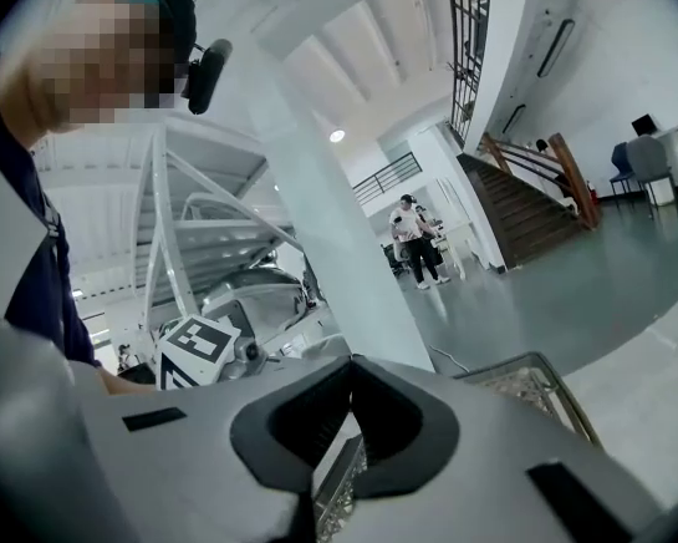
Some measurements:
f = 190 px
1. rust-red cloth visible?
No
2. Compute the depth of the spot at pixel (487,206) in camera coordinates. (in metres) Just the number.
1.78
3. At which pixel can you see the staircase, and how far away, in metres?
(521,207), 2.04 meters
